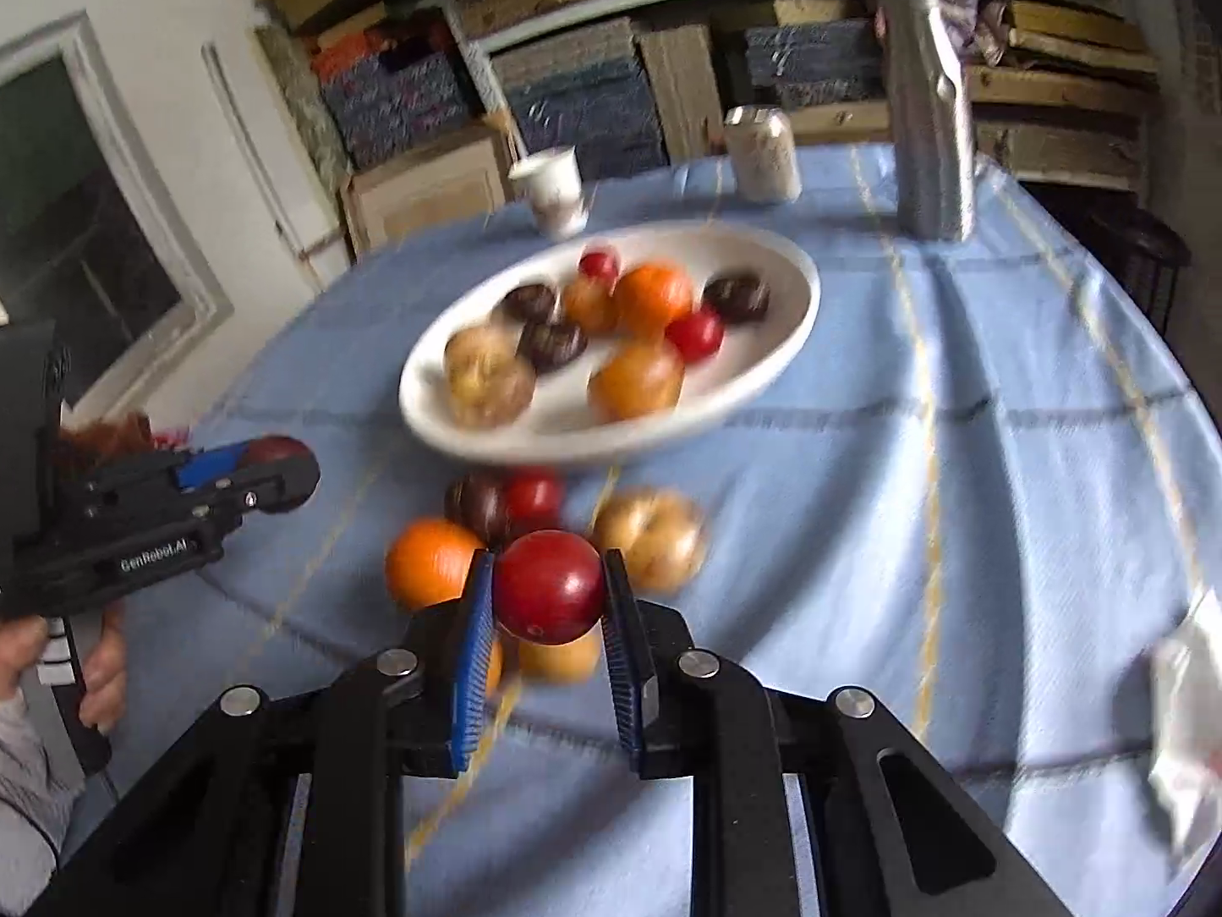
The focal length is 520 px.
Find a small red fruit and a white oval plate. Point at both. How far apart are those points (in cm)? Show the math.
Small red fruit: pixel (548, 576), depth ≈ 10.5 cm
White oval plate: pixel (704, 252), depth ≈ 35.0 cm
Offset in the image plane ≈ 19.6 cm
Depth offset = 35.0 - 10.5 = 24.5 cm
Total distance = √(offset in the image plane² + depth offset²) = √(19.6² + 24.5²) = 31.4 cm
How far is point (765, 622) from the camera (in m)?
0.168
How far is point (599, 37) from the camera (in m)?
1.044
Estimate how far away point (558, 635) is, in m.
0.106
